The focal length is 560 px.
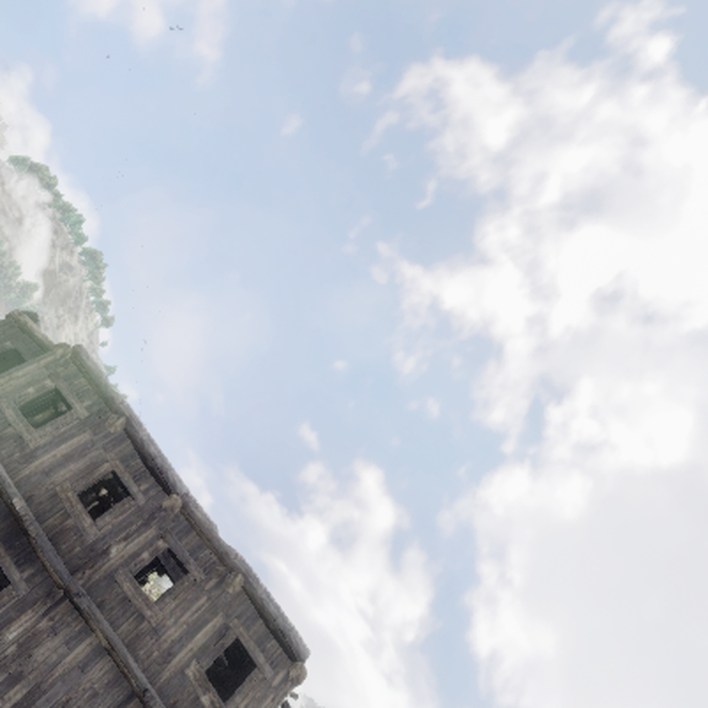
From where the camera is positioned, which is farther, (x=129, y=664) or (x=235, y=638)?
(x=235, y=638)

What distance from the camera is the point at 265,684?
1210cm

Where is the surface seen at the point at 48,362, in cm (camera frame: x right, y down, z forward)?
(-724, 20, 1250)

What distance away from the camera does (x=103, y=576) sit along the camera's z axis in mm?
11414

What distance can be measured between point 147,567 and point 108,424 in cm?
820

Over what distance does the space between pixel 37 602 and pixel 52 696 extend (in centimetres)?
161

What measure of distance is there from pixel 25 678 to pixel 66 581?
166 cm

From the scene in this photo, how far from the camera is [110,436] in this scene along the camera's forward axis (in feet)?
41.2

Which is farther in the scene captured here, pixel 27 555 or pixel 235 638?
pixel 235 638

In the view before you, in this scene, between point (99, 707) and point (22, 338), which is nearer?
point (99, 707)

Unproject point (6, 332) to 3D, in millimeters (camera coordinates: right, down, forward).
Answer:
(-9605, -586, 14399)

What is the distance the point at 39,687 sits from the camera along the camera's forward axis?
1017cm

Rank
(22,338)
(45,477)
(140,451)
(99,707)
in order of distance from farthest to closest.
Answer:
(22,338) → (140,451) → (45,477) → (99,707)

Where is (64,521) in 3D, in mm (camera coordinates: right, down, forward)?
(-6142, 3490, 11447)

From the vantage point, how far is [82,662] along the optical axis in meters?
10.6

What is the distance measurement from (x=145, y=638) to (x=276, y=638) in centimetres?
279

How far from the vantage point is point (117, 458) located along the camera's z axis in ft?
40.6

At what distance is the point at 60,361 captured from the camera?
1264 cm

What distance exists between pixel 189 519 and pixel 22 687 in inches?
165

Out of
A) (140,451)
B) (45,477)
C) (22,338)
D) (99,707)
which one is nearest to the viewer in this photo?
(99,707)

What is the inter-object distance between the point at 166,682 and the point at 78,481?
4367mm

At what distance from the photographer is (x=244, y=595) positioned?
1259 centimetres

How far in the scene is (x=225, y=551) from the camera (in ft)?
41.6
